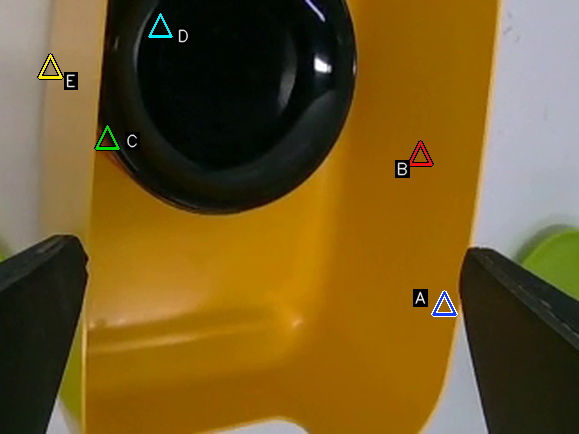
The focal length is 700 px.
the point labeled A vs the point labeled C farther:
The point labeled A.
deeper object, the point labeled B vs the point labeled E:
The point labeled B.
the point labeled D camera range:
32.3 centimeters.
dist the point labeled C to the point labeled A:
20.3 centimeters.
